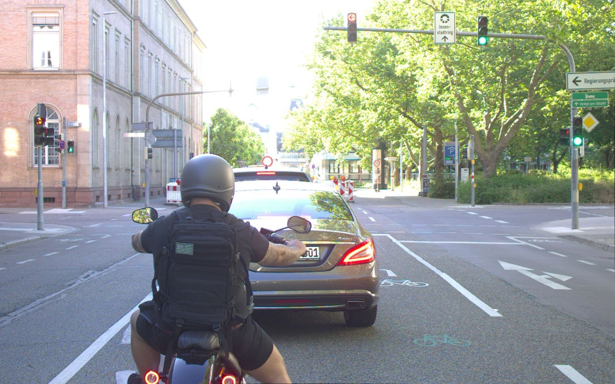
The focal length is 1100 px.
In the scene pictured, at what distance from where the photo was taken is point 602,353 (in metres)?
9.54

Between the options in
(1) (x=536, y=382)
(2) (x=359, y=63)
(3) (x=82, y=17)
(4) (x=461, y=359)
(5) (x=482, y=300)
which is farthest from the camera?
(2) (x=359, y=63)

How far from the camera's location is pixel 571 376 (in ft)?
27.6

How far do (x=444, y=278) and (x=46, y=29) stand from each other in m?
36.3

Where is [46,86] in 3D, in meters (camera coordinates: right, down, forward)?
(-11.41, -4.45, 48.33)

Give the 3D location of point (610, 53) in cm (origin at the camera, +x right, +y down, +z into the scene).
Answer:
(1373, -601, 4939)

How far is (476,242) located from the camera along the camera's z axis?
24907 mm

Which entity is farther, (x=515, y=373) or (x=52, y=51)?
(x=52, y=51)

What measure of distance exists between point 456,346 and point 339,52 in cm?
6516

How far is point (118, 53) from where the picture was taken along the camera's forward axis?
177 feet

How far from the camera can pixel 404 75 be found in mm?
69456

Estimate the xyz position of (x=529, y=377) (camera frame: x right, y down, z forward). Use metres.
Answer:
(1.71, 1.44, 8.39)

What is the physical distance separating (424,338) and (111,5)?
144 feet

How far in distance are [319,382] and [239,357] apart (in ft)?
9.84

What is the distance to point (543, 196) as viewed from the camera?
173 ft

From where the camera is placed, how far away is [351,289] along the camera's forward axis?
9.66 meters

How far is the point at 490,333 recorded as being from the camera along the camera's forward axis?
34.5ft

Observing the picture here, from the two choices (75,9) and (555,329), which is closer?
(555,329)

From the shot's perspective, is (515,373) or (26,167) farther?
(26,167)

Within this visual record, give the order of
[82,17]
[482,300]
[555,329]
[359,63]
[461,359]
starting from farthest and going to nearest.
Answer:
[359,63]
[82,17]
[482,300]
[555,329]
[461,359]

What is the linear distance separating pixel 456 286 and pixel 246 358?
1017cm

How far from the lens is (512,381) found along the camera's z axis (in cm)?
821

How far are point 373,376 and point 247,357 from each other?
3439 millimetres
